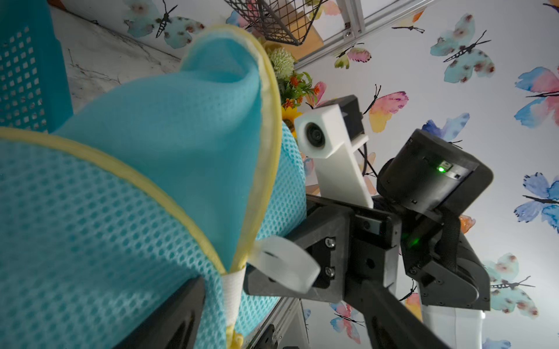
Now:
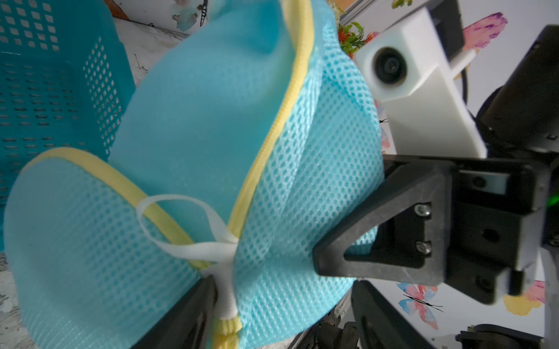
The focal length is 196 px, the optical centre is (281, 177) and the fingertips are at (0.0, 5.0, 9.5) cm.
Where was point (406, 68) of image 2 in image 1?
[325, 140]
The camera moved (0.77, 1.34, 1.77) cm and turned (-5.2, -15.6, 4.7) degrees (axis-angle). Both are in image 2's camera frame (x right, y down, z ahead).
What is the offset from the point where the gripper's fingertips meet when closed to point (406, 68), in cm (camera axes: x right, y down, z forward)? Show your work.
Same point in image 1: (325, 140)
Lens distortion: small
Corrected for the turn = (325, 140) rotated by (5.2, 15.6, -4.7) degrees = (384, 110)
Disparity in y = 110 - 68 = 42 px
Pixels from centre = 110 - 177 = -67 px
Depth = (focal length * move down - pixels from centre * move ahead) / disparity = (196 * 1.34 - (-67) * 1.77) / 42 = (262.64 - (-118.59)) / 42 = 381.23 / 42 = 9.1 cm
Right of the camera: about 5.8 cm
Down from the camera: about -4.8 cm
Offset = (right, down, depth) - fingertips = (5.8, -4.8, 9.1) - (0.0, 5.0, 9.5) = (5.8, -9.8, -0.4) cm
Is that point where the fingertips would close? no
